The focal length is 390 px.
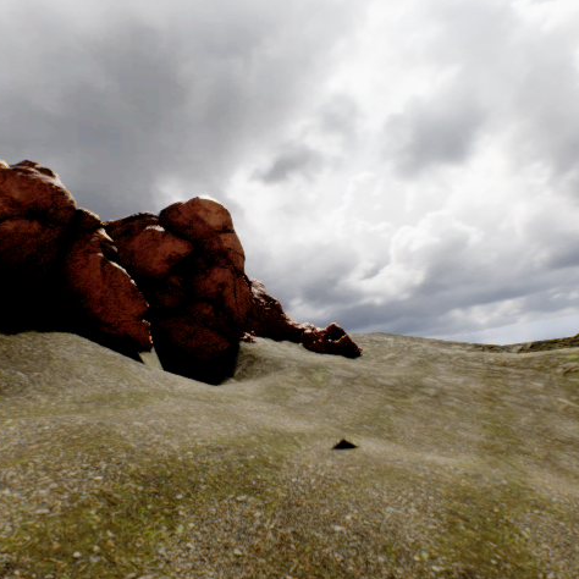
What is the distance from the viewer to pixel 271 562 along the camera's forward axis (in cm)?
386

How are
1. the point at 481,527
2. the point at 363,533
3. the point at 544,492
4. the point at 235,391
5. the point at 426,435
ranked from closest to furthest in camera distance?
the point at 363,533, the point at 481,527, the point at 544,492, the point at 426,435, the point at 235,391

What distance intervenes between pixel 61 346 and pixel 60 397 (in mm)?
2164

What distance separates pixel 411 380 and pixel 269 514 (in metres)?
13.4

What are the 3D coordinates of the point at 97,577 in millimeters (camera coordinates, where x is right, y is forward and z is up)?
(-1631, 3249, -2436)

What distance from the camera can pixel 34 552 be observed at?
330 cm

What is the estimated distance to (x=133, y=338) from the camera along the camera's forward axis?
12090 mm

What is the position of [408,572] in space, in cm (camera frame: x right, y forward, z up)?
(123, 410, -294)

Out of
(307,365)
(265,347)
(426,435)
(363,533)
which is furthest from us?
(265,347)

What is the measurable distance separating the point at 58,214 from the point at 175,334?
22.2 ft

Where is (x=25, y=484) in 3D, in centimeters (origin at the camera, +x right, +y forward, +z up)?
(-283, 408, -209)

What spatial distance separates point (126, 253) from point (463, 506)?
18.1m

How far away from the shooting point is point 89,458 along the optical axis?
4.77 m

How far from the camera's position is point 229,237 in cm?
2139

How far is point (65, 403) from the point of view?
6.84 metres

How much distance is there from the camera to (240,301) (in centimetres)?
2160

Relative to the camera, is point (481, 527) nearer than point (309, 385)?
Yes

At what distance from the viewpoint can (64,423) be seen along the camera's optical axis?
5548 millimetres

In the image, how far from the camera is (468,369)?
65.5ft

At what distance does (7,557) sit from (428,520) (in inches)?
182

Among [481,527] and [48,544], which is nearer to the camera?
[48,544]

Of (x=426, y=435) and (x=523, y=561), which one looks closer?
(x=523, y=561)

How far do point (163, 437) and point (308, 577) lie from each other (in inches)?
111
